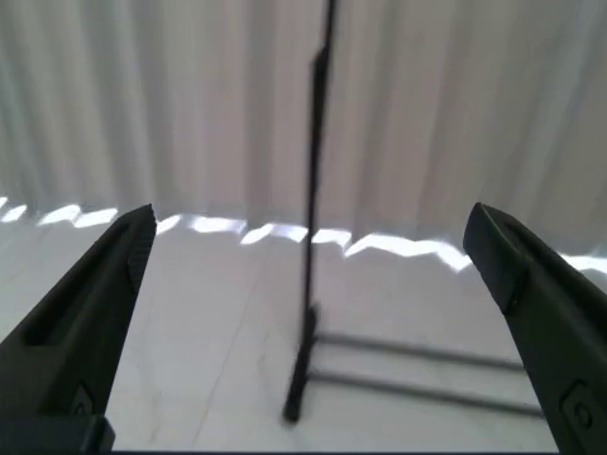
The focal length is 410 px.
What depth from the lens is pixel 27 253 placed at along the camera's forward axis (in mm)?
1400

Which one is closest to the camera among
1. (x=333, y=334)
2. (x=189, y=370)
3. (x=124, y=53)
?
(x=189, y=370)

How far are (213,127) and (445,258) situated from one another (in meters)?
0.986

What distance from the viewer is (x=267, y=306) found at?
1.245 m

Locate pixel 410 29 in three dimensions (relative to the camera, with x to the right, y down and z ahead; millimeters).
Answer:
(330, -614, 1290)

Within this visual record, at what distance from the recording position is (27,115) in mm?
1483

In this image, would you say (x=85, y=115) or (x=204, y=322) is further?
(x=85, y=115)

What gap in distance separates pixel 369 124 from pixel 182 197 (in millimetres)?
786

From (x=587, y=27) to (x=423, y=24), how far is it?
455 millimetres

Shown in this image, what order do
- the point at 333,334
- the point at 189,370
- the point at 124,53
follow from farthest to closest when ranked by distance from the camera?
the point at 124,53 > the point at 333,334 > the point at 189,370

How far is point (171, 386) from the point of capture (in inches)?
38.03

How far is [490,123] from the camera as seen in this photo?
136.4 cm

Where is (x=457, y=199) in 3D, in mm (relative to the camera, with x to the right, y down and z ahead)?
(550, -102, 1509)

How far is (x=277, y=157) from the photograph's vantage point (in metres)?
1.533

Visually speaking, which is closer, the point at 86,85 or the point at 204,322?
the point at 204,322

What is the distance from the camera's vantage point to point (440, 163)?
1.465 m

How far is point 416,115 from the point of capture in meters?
1.402

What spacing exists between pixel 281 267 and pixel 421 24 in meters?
0.895

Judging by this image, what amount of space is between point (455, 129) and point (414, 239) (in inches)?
16.92

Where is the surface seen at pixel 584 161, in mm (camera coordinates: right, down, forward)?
(929, -220, 1407)

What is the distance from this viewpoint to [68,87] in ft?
4.723

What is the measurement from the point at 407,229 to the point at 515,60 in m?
0.650
